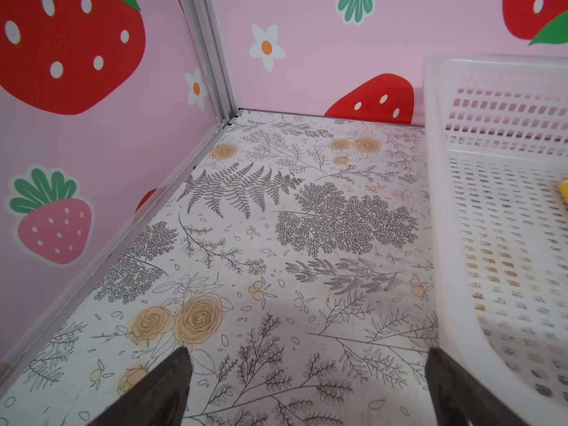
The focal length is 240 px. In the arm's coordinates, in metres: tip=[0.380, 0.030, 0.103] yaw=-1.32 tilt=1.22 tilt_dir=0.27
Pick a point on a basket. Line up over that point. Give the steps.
Basket: at (443, 221)
Spot straight below the gripper: (314, 404)
Gap right in the image ≈ 0.068 m
Gap up in the image ≈ 0.053 m
Image right, in the arm's axes = (cos(yaw), sin(yaw)) = (cos(-1.32), sin(-1.32)) = (0.248, -0.969)
Image up, in the arm's axes = (-sin(yaw), cos(yaw)) = (0.969, 0.248)
Move = gap right · image right + gap up · image up = 0.068 · (0.248, -0.969) + 0.053 · (0.969, 0.248) = (0.068, -0.053) m
New position = tip + move = (0.380, 0.030) + (0.068, -0.053) = (0.448, -0.023) m
Length of the move = √(0.068² + (-0.053)²) = 0.086 m
Lined up to begin with (within 0.02 m)? 0.086 ≥ 0.02, so no
